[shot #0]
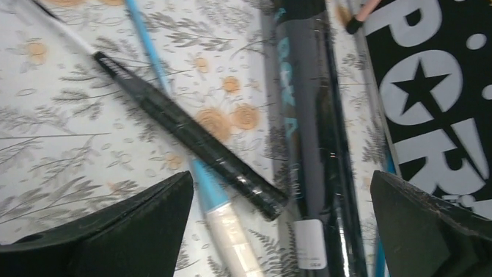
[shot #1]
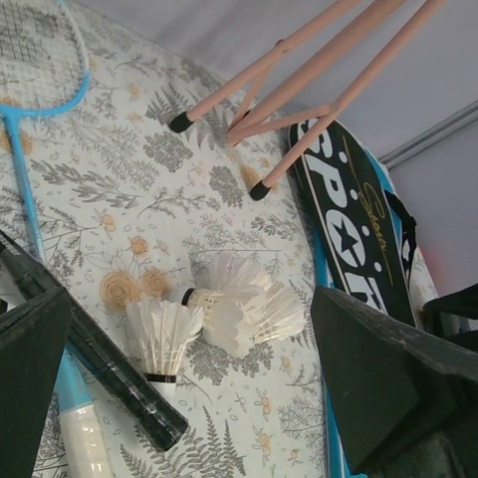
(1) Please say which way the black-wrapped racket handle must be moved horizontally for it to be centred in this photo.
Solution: right
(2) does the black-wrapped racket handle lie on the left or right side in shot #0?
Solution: left
